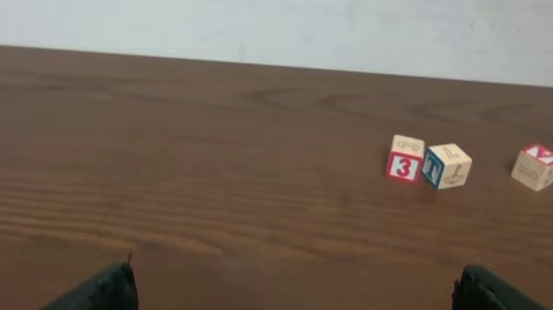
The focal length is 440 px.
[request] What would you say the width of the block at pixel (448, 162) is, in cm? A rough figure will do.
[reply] 4 centimetres.
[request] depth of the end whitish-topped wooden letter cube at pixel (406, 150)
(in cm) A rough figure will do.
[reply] 40 centimetres.
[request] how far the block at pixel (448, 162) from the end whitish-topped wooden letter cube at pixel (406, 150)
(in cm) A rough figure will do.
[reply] 4 centimetres.
